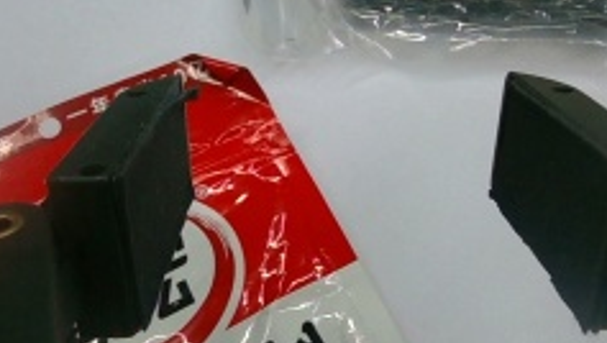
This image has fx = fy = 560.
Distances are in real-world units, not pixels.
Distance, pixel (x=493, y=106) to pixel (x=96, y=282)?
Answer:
0.217 metres
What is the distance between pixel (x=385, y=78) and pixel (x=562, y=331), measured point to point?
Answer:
0.130 metres
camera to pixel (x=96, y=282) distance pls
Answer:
0.079 metres
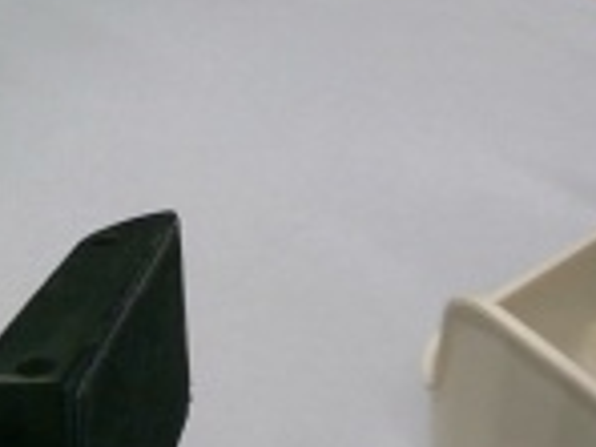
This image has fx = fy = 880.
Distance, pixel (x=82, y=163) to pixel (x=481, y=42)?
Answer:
0.223 metres
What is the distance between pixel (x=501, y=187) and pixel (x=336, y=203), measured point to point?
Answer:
0.070 metres
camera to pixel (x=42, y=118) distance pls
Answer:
0.414 metres
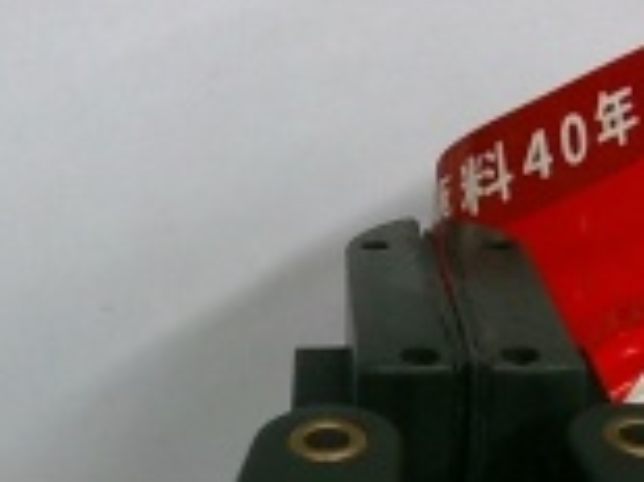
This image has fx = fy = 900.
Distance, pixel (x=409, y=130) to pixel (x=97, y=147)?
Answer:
0.059 metres
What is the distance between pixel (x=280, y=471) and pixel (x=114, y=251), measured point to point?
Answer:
0.091 metres
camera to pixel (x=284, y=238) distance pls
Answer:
0.162 metres
